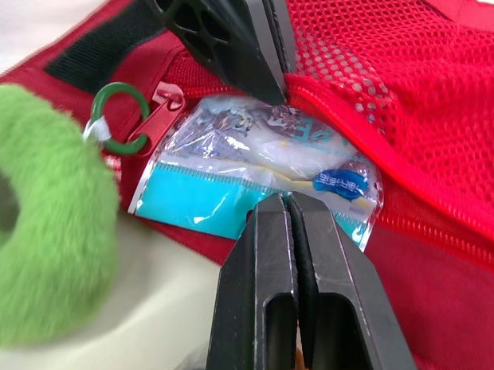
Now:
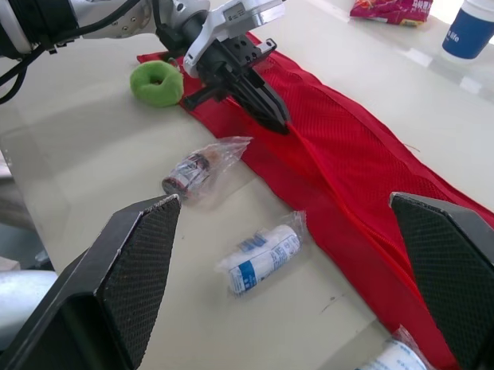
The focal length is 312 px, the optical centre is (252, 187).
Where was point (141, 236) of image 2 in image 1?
on the gripper
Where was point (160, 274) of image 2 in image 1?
on the gripper
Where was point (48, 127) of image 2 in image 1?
out of view
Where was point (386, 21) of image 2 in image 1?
out of view
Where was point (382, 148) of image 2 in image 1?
out of view
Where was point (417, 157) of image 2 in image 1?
out of view
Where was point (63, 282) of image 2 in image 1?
on the gripper
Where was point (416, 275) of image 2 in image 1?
on the gripper
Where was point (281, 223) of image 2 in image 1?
out of view
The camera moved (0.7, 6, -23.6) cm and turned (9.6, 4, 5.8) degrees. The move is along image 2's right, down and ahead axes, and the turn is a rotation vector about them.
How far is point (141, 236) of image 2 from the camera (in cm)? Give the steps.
Same point in image 1: it moves with the camera, so can't triangulate
Estimated depth ≈ 7.3 cm
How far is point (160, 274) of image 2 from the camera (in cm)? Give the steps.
Same point in image 1: it moves with the camera, so can't triangulate
Estimated depth ≈ 8.4 cm
